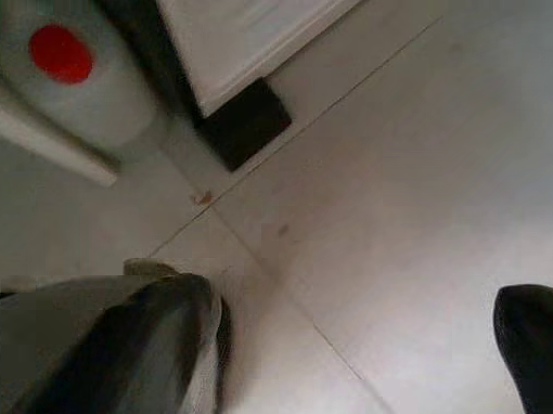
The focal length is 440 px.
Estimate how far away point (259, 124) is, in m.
0.582
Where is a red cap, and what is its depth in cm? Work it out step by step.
Location: (65, 64)
Edge pixels: (37, 31), (85, 79)
Apparent size = √((85 − 37)² + (79 − 31)²) = 68 px
Physical size ≈ 5.4 cm
Distance from the camera = focal length × physical size ÷ apparent size = 440 × 5.4 ÷ 68 = 34.9 cm
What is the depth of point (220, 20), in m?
0.465
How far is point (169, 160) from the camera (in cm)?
58.3
